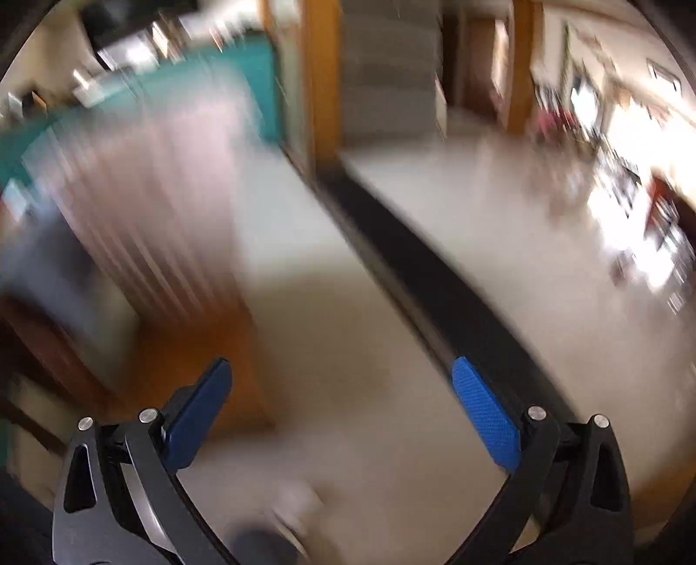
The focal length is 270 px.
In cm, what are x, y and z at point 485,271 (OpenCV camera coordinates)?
(40.2, -3.1, 69.4)

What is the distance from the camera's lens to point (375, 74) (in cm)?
121.9

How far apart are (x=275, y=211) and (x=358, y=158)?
0.672 meters

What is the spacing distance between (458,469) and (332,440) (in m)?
0.209

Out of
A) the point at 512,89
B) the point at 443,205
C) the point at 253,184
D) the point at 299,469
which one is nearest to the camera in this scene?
the point at 299,469

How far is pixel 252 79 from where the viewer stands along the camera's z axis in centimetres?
115.1

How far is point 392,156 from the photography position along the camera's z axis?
1.372 metres

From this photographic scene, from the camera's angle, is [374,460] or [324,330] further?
[324,330]

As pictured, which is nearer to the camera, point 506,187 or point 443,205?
point 443,205

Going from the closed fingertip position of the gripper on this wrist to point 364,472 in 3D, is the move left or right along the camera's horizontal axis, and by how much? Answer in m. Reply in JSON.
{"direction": "right", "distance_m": 0.029}

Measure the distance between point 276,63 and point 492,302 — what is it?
5.300ft

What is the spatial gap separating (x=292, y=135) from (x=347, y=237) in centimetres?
86.4

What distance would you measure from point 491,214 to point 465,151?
919 millimetres

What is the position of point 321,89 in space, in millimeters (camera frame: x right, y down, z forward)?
(-108, -883, 996)

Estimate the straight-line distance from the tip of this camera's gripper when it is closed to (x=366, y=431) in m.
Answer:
0.324

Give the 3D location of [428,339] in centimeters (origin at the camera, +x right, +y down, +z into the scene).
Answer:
(17.2, 11.7, 52.6)

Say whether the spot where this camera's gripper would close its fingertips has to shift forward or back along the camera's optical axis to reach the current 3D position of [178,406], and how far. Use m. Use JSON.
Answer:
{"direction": "back", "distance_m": 0.059}

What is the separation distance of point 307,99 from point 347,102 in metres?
0.567

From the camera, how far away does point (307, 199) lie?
96.4 centimetres

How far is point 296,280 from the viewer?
0.642m

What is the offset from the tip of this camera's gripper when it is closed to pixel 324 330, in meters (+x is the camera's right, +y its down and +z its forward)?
(-0.042, 0.061, 0.406)

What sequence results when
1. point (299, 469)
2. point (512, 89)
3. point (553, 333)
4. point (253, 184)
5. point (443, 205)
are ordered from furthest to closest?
point (512, 89)
point (253, 184)
point (443, 205)
point (553, 333)
point (299, 469)

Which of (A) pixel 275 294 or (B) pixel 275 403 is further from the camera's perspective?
(A) pixel 275 294

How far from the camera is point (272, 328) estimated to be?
21.01 inches

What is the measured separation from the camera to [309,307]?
57.9cm

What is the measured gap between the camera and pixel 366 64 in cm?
116.2

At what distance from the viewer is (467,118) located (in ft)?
9.076
